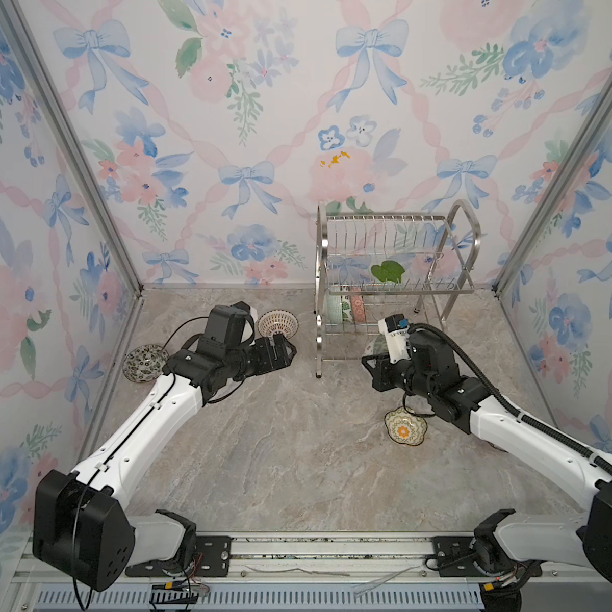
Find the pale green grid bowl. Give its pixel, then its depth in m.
(332, 302), 1.018 m
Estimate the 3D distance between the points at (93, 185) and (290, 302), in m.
0.614
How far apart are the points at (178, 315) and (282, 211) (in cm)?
44.0
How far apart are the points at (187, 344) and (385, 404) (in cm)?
56.2
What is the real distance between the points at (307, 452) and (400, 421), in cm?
24.2
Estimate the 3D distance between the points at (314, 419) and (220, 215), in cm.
61.6
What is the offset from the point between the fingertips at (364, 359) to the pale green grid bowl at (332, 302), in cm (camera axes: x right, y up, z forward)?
-5.3, 13.7, 18.0
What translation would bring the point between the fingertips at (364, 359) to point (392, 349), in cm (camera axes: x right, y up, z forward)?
3.8, 2.7, -9.6
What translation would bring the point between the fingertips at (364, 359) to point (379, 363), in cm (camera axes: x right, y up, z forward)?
1.0, 0.2, -11.0
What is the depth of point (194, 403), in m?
0.543
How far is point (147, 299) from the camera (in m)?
1.217
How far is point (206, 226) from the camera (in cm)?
110.2
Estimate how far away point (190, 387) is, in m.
0.534
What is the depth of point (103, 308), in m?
1.082
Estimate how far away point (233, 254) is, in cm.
117.7
